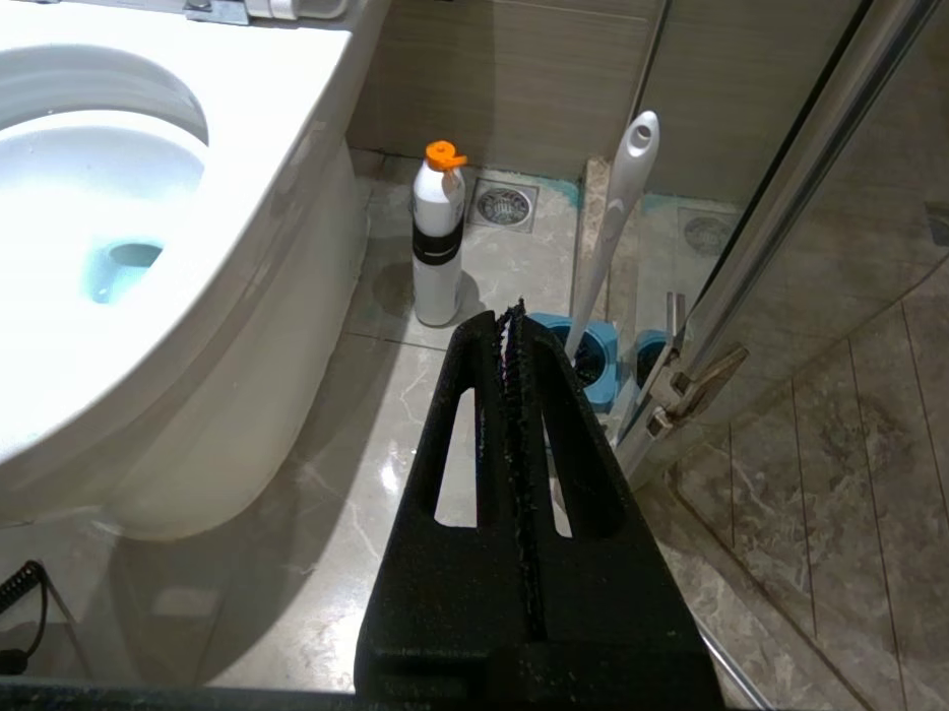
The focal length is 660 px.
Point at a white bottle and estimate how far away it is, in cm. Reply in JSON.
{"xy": [440, 184], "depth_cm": 70.3}
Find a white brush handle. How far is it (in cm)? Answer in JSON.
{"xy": [639, 145], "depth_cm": 44.0}
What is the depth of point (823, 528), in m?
0.733
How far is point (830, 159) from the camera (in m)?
0.285
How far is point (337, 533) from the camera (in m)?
0.744
